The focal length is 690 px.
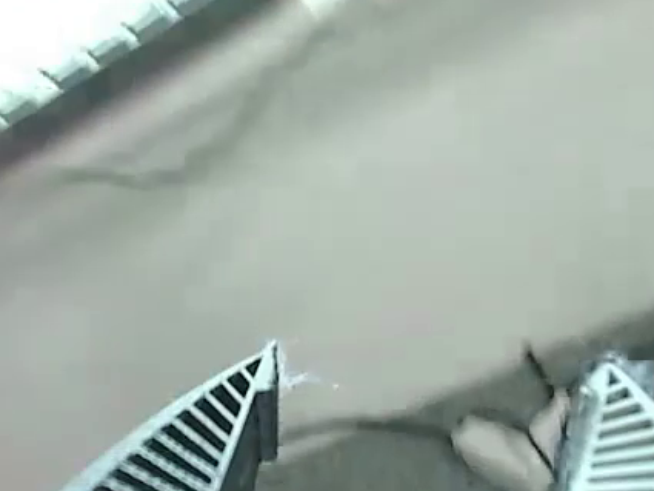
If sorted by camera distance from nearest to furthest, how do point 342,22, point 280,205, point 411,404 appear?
point 342,22
point 280,205
point 411,404

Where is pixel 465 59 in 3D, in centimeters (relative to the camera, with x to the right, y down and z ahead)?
(6.7, -9.0, 34.3)

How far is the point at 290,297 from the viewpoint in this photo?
420 mm

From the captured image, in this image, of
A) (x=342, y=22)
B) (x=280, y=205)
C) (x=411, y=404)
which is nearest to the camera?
(x=342, y=22)

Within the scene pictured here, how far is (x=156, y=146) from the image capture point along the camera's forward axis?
342mm

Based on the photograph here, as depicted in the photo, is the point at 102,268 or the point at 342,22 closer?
the point at 342,22

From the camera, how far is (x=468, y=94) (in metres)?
0.35

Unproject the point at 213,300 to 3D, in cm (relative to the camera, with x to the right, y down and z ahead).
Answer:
(-6.8, 3.3, 41.3)

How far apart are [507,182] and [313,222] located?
110mm

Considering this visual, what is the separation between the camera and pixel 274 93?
1.101 ft

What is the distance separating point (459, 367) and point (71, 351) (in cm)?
25.0

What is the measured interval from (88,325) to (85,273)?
4.2 cm

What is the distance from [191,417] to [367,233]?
0.30 m

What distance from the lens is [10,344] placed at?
413mm

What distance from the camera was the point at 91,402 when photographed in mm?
455

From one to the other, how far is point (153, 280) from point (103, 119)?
10.7 centimetres

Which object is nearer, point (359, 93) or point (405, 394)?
point (359, 93)

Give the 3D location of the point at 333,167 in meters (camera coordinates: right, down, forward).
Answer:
(0.003, -0.042, 0.369)

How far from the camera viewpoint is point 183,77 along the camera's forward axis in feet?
1.05

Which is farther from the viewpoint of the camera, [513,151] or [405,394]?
[405,394]

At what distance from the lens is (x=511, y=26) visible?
0.34 meters

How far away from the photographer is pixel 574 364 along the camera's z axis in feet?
1.42

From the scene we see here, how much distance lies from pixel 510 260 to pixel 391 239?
7.6 centimetres
